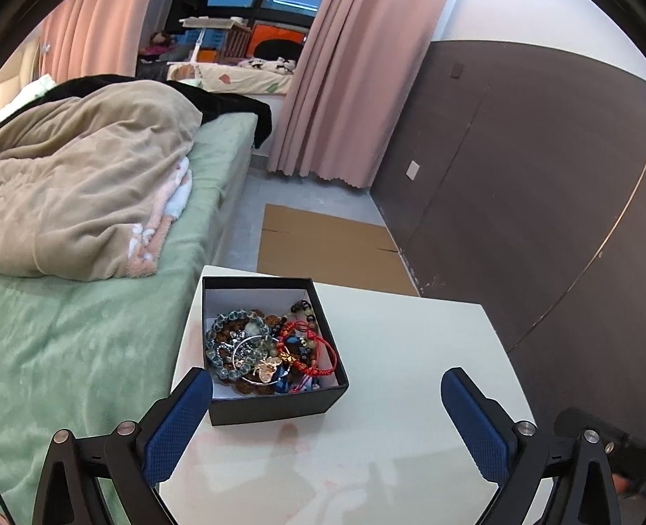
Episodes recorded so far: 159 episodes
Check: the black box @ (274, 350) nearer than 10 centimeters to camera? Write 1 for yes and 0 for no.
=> 0
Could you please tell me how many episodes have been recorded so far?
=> 159 episodes
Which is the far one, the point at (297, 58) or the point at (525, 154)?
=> the point at (297, 58)
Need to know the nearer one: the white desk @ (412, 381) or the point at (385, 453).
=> the point at (385, 453)
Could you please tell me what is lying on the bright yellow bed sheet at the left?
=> The bed sheet at the left is actually light green, and a beige blanket is lying on it.
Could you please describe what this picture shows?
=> A gripper with two jaws is held over a small table with a container of beaded jewellery on it, in a bedroom with beds, curtains and a dark wall panel.
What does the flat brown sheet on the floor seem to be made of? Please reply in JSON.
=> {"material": "cardboard"}
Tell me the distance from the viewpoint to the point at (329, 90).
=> approx. 128.8 centimeters
